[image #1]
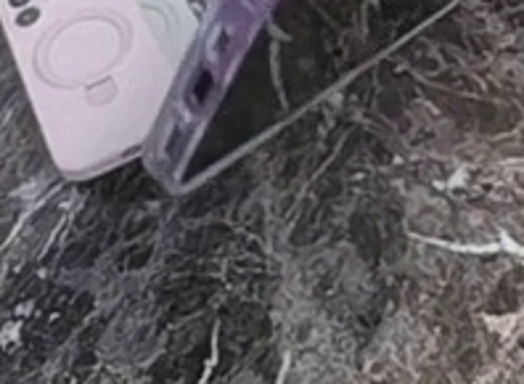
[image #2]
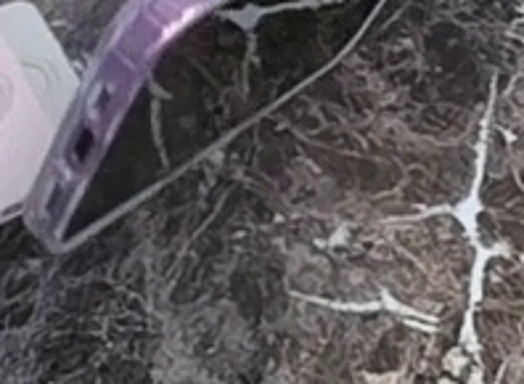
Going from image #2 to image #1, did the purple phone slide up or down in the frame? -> Up.
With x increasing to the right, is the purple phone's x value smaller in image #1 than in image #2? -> No.
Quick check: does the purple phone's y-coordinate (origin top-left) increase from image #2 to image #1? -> No.
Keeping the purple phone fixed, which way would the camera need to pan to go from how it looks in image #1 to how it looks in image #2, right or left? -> Right.
